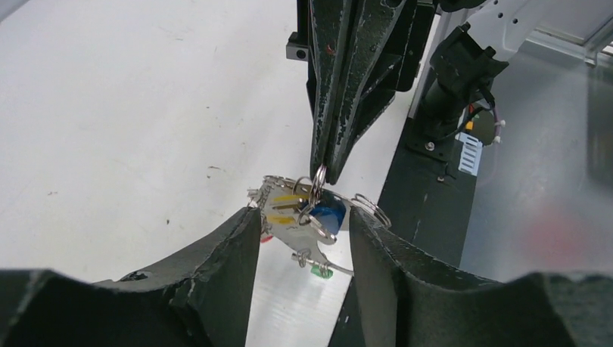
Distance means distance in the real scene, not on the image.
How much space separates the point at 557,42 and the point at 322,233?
758mm

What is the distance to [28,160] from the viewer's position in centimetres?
44.9

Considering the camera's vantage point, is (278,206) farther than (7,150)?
No

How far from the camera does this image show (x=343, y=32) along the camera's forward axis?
143mm

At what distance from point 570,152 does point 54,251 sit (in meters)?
0.779

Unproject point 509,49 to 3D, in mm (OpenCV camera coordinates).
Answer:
(249, -152, 398)

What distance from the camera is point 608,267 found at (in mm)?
459

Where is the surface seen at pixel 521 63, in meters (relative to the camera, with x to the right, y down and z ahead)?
(0.416, -0.212, 0.626)

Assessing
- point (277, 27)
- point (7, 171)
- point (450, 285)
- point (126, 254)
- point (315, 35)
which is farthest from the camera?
point (277, 27)

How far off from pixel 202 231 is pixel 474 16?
1.443 ft

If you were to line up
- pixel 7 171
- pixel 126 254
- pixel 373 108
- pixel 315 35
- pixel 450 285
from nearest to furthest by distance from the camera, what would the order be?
pixel 450 285, pixel 315 35, pixel 373 108, pixel 126 254, pixel 7 171

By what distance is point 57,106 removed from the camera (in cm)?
49.1

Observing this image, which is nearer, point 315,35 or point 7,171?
point 315,35

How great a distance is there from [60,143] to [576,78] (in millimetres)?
893

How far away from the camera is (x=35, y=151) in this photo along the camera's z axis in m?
0.456

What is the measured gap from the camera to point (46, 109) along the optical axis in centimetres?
48.7

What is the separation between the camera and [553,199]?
0.501m

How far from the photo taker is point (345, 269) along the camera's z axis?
398 millimetres

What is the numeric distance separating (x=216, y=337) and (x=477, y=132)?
56.6 cm

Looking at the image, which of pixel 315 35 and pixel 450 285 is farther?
pixel 315 35

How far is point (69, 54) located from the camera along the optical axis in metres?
0.536

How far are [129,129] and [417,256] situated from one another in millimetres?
498

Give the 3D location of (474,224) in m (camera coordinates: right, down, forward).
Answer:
(0.243, 0.074, 0.470)
